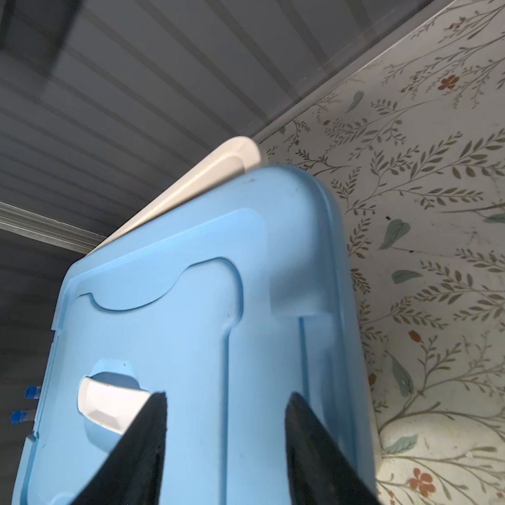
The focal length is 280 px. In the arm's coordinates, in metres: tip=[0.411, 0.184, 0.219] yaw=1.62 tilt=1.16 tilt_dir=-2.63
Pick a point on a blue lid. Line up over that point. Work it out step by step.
Blue lid: pixel (208, 309)
Spot straight below the gripper: (266, 408)
Gap right in the picture ~ -0.032 m
Gap up in the picture ~ 0.043 m
Picture right, in the arm's axes = (cos(yaw), sin(yaw)) = (cos(1.62), sin(1.62)) = (-0.049, 0.999)
Picture up, in the arm's axes = (-sin(yaw), cos(yaw)) = (-0.999, -0.049)
Move = gap right * picture right + gap up * picture up = -0.032 * (-0.049, 0.999) + 0.043 * (-0.999, -0.049) = (-0.041, -0.034) m
New position = tip + move = (0.411, 0.184) + (-0.041, -0.034) = (0.370, 0.150) m
Length of the move = sqrt((-0.041)**2 + (-0.034)**2) = 0.053 m
Lined up already (within 0.02 m)? 0.053 >= 0.02, so no
